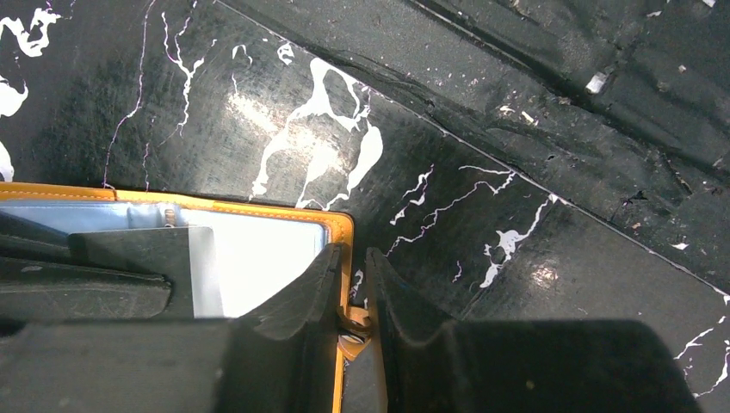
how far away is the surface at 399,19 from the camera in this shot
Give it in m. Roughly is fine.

0.13 meters, roughly.

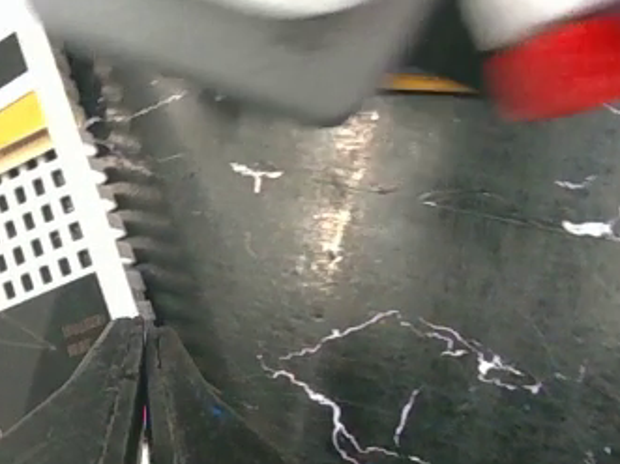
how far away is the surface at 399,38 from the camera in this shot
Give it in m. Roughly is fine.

0.08 meters, roughly.

